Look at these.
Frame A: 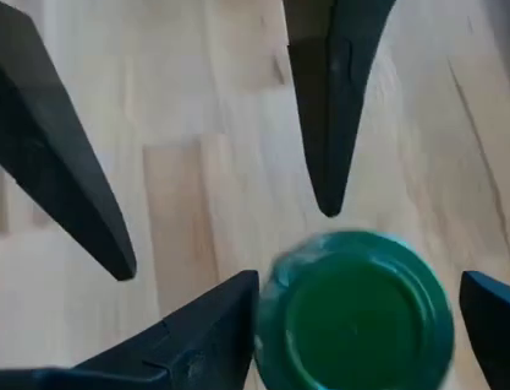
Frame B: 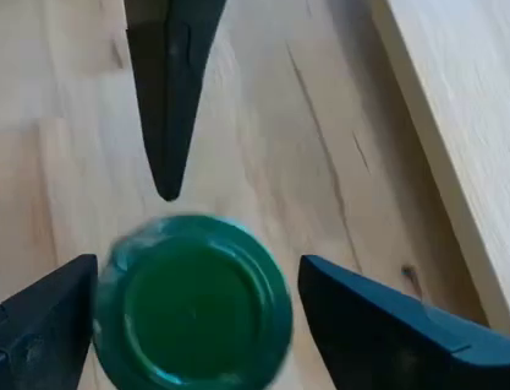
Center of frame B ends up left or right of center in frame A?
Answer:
Right
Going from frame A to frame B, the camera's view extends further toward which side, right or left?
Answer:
Right
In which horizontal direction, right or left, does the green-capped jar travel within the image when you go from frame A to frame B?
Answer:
Left
